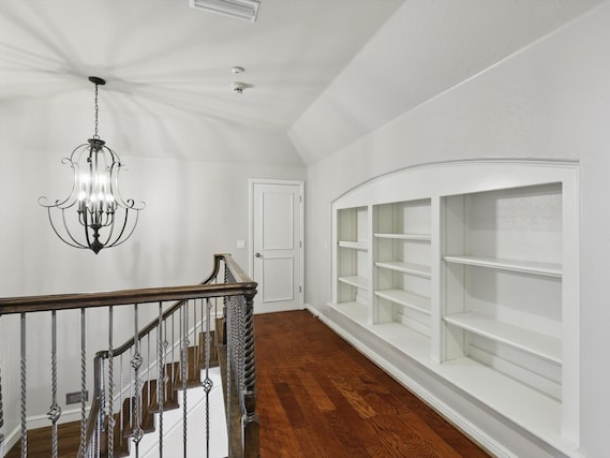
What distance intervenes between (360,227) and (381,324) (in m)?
1.42

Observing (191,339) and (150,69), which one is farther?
(191,339)

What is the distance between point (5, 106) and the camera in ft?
12.0

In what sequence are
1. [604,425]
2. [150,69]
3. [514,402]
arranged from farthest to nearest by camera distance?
[150,69] > [514,402] > [604,425]

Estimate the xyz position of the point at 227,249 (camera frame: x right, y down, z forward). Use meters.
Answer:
(-1.24, 0.33, 5.01)

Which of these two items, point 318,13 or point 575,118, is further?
point 318,13

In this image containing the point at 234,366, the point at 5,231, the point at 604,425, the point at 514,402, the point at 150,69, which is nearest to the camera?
the point at 604,425

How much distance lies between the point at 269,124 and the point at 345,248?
2026mm

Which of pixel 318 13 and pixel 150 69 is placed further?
pixel 150 69

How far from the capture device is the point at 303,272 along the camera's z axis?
17.8 ft

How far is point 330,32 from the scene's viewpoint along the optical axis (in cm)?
223

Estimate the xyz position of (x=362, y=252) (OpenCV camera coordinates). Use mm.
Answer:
(827, 335, 4363)

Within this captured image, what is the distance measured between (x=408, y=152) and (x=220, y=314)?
12.3 feet

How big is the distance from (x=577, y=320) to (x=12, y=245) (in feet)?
18.4

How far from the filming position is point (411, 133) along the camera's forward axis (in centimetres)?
269

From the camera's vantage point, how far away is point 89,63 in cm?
271

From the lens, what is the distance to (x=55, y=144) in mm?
4185

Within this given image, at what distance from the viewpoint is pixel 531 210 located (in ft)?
6.64

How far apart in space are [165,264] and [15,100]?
8.49 ft

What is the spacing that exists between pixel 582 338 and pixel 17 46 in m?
4.21

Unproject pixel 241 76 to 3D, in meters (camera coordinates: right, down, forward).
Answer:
(-0.59, -1.42, 2.91)

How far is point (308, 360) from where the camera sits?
3362mm

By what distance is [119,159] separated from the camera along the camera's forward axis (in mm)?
4533
